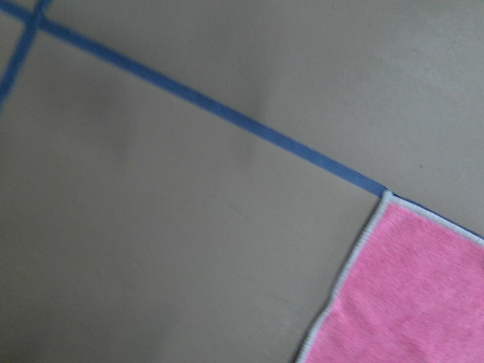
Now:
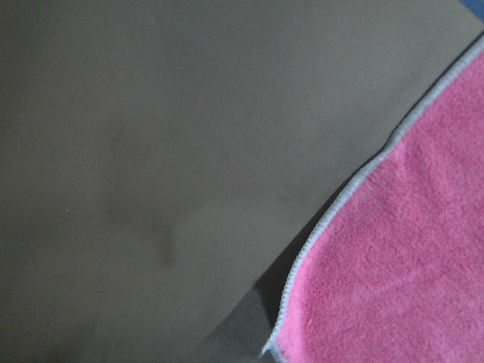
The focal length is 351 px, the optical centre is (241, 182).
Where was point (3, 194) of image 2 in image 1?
out of view
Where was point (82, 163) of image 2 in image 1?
out of view
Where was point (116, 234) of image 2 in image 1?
out of view
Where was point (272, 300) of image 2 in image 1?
out of view
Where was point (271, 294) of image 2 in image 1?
out of view
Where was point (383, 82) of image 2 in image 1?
[315, 264]
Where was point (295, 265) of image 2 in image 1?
out of view
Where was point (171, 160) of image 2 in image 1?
out of view
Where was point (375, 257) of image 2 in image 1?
out of view
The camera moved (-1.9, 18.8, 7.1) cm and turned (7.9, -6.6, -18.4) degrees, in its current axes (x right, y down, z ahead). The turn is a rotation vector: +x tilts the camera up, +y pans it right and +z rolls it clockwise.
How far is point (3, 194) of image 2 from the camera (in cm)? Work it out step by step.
Match in image 1: out of view, so can't triangulate
Depth ≈ 21.3 cm
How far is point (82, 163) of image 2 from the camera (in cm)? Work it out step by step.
Match in image 1: out of view, so can't triangulate
Depth ≈ 21.1 cm
